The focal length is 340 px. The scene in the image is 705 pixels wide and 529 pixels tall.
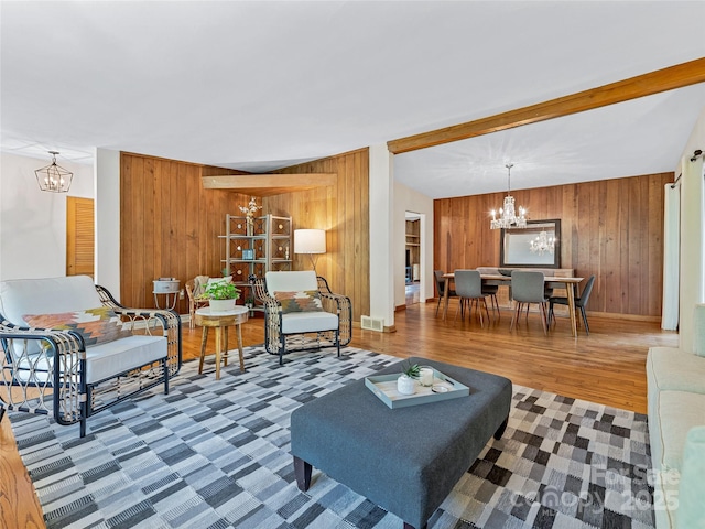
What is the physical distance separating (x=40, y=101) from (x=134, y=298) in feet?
8.85

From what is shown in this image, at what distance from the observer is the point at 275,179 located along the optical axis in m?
5.43

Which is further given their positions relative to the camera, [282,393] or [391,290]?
[391,290]

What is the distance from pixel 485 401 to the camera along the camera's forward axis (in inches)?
63.3

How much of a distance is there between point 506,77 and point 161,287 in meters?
4.88

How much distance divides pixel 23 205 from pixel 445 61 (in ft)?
19.1

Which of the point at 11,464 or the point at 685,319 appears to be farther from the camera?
the point at 685,319

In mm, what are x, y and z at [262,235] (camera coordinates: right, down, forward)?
(-1544, -502, 5863)

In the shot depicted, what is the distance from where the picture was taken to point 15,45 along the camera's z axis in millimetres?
2326

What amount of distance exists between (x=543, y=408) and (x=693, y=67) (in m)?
2.85

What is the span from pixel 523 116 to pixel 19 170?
258 inches

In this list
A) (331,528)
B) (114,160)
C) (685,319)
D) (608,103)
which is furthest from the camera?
(114,160)

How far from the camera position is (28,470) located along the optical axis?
5.41 feet

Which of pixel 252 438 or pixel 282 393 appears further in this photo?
pixel 282 393

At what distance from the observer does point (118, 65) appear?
2578 mm

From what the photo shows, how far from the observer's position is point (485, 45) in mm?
2404

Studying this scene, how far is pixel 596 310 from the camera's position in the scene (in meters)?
6.28

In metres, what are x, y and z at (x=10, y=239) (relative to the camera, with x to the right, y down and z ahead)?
(-4.69, -0.34, 4.67)

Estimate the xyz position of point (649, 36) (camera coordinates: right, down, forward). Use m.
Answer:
(2.02, -1.55, 2.32)

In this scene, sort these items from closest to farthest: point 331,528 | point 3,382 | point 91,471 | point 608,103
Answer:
1. point 331,528
2. point 91,471
3. point 3,382
4. point 608,103

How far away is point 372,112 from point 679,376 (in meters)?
3.16

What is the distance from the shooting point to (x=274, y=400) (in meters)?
2.44

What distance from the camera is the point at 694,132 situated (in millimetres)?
3672
